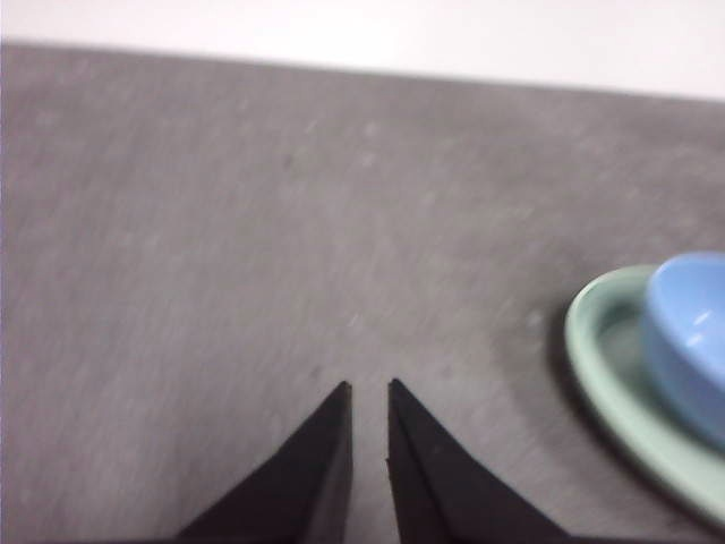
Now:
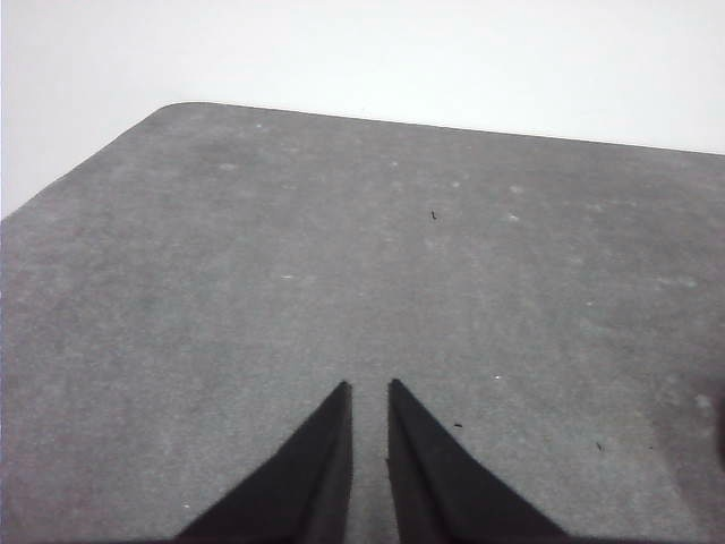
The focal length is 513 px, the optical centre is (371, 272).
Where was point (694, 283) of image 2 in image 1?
[529, 213]
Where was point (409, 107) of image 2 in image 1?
[256, 42]
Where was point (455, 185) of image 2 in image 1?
[309, 128]
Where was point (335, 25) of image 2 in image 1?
out of view
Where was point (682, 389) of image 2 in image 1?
[516, 311]
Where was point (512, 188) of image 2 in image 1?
[366, 129]
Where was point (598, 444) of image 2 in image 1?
[445, 369]
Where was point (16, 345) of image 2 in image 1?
out of view
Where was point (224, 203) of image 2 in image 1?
[46, 160]
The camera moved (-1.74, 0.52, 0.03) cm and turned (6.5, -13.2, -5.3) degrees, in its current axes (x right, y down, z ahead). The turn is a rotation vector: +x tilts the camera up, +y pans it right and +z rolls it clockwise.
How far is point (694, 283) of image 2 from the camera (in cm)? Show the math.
In image 1: (529, 213)
Lens distortion: small
Corrected for the turn = (529, 213) rotated by (-6.5, 13.2, 5.3) degrees = (672, 291)
Parallax in x = 672 - 694 = -22 px
Pixels from centre = 672 - 371 = 301 px
Depth = (focal length * move right - pixels from centre * move ahead) / parallax = (513 * (-1.74) - 301 * 0.03) / (-22) = (-892.62 - 9.03) / (-22) = -901.65 / (-22) = 41.0 cm
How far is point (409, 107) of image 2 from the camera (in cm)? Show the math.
In image 1: (256, 42)
Lens distortion: small
Corrected for the turn = (256, 42) rotated by (-6.5, 13.2, 5.3) degrees = (396, 109)
Parallax in x = 396 - 409 = -13 px
Pixels from centre = 396 - 371 = 25 px
Depth = (focal length * move right - pixels from centre * move ahead) / parallax = (513 * (-1.74) - 25 * 0.03) / (-13) = (-892.62 - 0.75) / (-13) = -893.37 / (-13) = 68.7 cm
